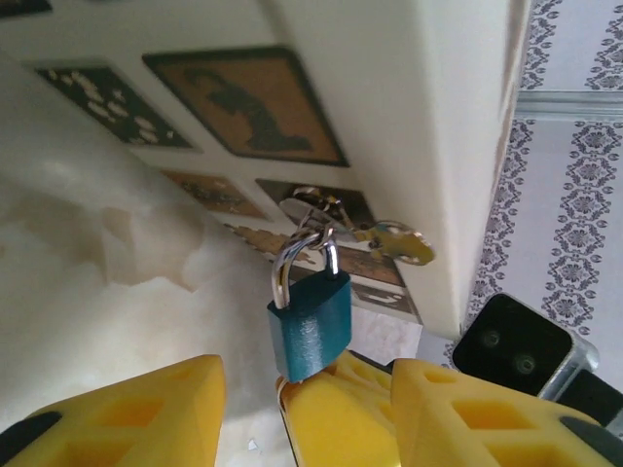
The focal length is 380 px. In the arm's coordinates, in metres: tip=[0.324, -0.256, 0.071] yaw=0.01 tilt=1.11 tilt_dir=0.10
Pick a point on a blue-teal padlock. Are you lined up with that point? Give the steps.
Blue-teal padlock: at (311, 326)
Spot straight below the gripper: (144, 317)
Error right in the image: about 0.009 m
Error up in the image: about 0.008 m, ignoring height (the point only appears below the landing spot because of the viewpoint)
Image right, in the arm's axes = (cos(yaw), sin(yaw)) = (cos(0.01), sin(0.01)) = (1.000, 0.010)
Image up, in the arm's axes = (-sin(yaw), cos(yaw)) = (-0.010, 1.000)
Move = error right * image right + error up * image up = 0.009 * (1.000, 0.010) + 0.008 * (-0.010, 1.000) = (0.009, 0.008) m
Target = tip + move = (0.324, -0.256) + (0.009, 0.008) = (0.333, -0.248) m
Distance to move = sqrt(0.009^2 + 0.008^2) = 0.012 m
Lined up (within 0.02 m)? 0.012 < 0.02, so yes
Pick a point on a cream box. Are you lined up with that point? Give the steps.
Cream box: at (419, 117)
Spot straight below the gripper: (144, 317)
Error right in the image: about -0.012 m, ignoring height (the point only appears right of the landing spot because of the viewpoint)
Error up in the image: about 0.062 m
Image right, in the arm's axes = (cos(yaw), sin(yaw)) = (cos(0.01), sin(0.01)) = (1.000, 0.010)
Image up, in the arm's axes = (-sin(yaw), cos(yaw)) = (-0.010, 1.000)
Move = error right * image right + error up * image up = -0.012 * (1.000, 0.010) + 0.062 * (-0.010, 1.000) = (-0.013, 0.062) m
Target = tip + move = (0.324, -0.256) + (-0.013, 0.062) = (0.311, -0.194) m
Distance to move = sqrt((-0.013)^2 + 0.062^2) = 0.063 m
Lined up (within 0.02 m)? 0.063 >= 0.02, so no
